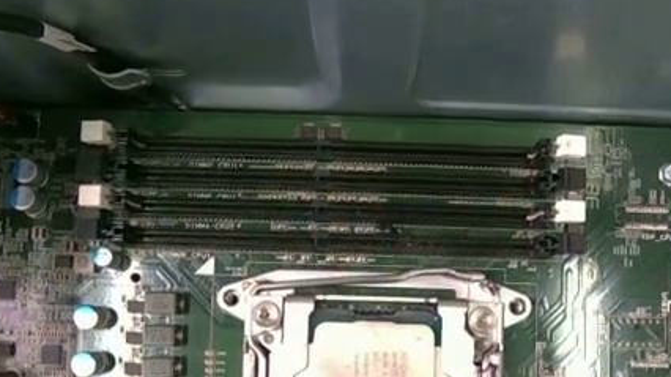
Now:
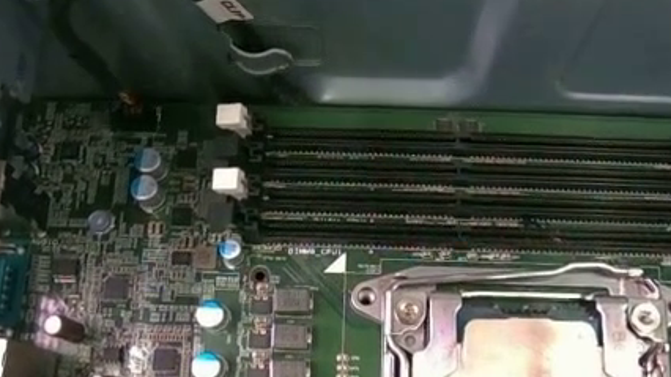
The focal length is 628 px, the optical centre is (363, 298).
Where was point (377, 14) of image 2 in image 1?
[216, 44]
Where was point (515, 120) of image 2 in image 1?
[378, 125]
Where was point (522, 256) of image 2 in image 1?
[377, 259]
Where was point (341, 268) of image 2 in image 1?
[209, 271]
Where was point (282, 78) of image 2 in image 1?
[151, 87]
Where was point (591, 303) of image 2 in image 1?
[435, 306]
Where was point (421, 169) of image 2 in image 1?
[284, 176]
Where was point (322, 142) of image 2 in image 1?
[190, 151]
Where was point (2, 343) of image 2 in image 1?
out of view
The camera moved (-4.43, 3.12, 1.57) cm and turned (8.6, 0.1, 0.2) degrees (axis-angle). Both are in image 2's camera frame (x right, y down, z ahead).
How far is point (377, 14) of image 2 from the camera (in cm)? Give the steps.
Match in image 1: (216, 44)
Lens distortion: small
Without the rotation = (216, 44) rotated by (-8.6, -0.1, -0.2) degrees = (221, 149)
Disparity in x = 221 - 377 = -156 px
Pixels from centre = 221 - 363 = -142 px
Depth = (focal length * move right - pixels from centre * move ahead) / disparity = (628 * (-4.43) - (-142) * 1.57) / (-156) = (-2782.04 - (-222.94)) / (-156) = -2559.1 / (-156) = 16.4 cm
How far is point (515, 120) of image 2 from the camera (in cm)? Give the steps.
Match in image 1: (378, 125)
Lens distortion: small
Without the rotation = (378, 125) rotated by (-8.6, -0.1, -0.2) degrees = (376, 223)
Disparity in x = 376 - 515 = -139 px
Pixels from centre = 376 - 363 = 13 px
Depth = (focal length * move right - pixels from centre * move ahead) / disparity = (628 * (-4.43) - 13 * 1.57) / (-139) = (-2782.04 - 20.41) / (-139) = -2802.45 / (-139) = 20.2 cm
